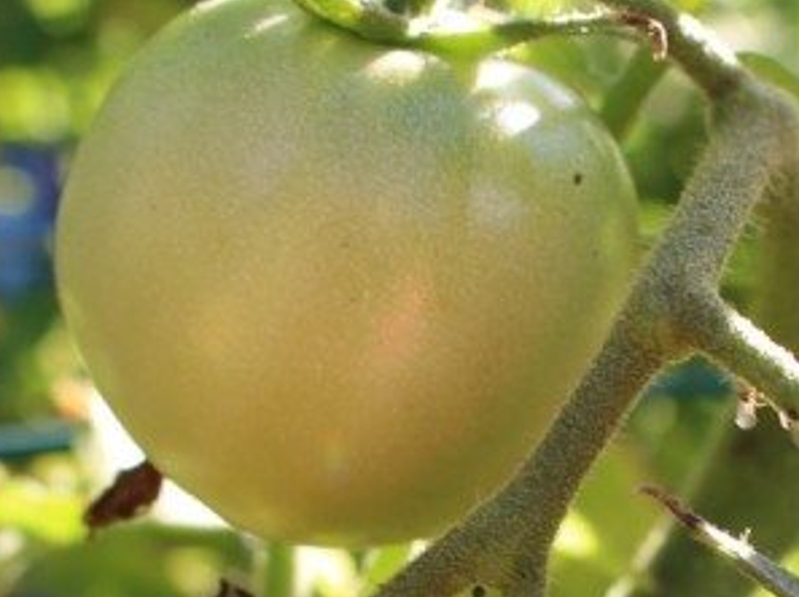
Please tell me the depth of the small green tomato in background located at (337, 270) as seen from the camera. Round it. -> 13 inches
From this vantage point, how far off is the green stem located at (579, 423)? Round it. -> 13 inches
How much distance separates the camera from the spot at pixel (364, 127)? Round it. -> 14 inches
